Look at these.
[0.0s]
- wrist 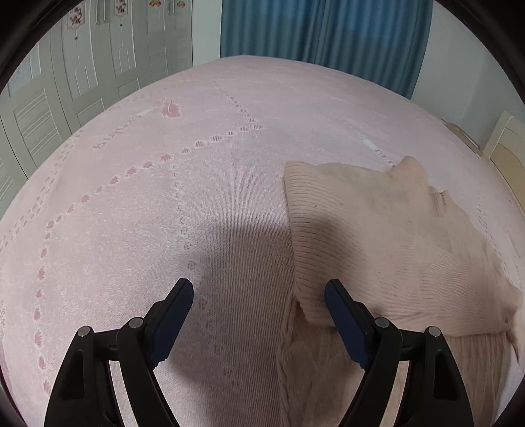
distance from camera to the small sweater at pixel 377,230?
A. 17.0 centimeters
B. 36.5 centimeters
A
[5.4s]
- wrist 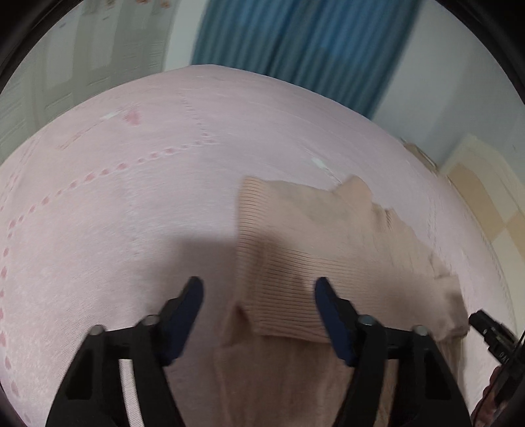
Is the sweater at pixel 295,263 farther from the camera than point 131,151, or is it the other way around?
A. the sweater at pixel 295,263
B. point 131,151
B
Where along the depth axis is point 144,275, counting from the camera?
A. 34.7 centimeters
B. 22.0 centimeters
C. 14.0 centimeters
C
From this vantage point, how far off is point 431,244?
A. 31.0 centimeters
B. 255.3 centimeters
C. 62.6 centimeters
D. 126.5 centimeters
A
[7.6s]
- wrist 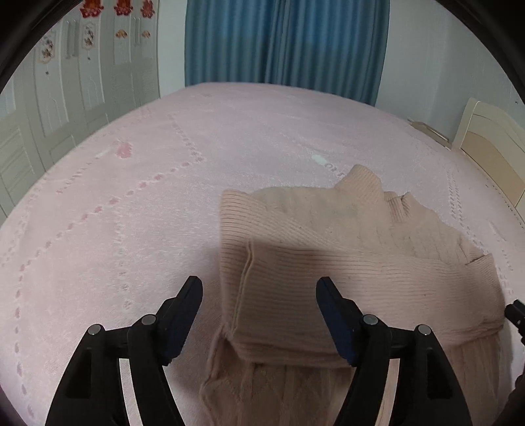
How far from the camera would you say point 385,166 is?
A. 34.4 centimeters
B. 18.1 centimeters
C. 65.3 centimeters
A
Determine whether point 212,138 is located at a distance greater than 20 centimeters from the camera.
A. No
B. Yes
B
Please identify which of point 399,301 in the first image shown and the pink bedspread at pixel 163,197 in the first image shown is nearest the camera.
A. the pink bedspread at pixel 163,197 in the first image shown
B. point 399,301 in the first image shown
B
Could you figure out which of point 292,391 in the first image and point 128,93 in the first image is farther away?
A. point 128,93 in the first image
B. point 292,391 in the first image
A
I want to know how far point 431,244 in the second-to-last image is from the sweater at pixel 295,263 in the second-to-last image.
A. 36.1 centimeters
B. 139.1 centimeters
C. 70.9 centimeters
A
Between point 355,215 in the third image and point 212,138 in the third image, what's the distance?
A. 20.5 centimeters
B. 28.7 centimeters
B
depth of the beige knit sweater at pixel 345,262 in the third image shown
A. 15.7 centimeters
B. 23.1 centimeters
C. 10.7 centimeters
A
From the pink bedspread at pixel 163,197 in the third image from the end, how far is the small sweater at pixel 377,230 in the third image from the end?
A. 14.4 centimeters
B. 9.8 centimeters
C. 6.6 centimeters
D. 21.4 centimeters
D
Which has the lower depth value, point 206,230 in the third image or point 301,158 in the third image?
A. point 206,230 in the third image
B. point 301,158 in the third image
A
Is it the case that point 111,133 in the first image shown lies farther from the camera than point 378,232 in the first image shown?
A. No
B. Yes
B
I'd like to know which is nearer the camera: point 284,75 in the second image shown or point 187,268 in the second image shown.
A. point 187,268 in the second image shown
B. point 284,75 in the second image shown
A
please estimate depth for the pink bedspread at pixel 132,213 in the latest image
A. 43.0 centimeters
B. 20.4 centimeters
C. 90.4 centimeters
B
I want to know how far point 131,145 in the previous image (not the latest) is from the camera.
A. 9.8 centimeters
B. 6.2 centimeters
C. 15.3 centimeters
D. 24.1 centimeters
D
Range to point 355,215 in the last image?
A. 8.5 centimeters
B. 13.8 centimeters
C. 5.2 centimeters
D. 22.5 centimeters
D
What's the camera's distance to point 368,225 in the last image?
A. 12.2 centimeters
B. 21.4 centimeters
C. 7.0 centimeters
B
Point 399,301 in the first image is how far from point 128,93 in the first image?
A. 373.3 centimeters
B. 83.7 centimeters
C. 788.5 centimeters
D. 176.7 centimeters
D
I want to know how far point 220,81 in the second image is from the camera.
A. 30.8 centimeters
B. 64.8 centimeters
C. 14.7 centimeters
B
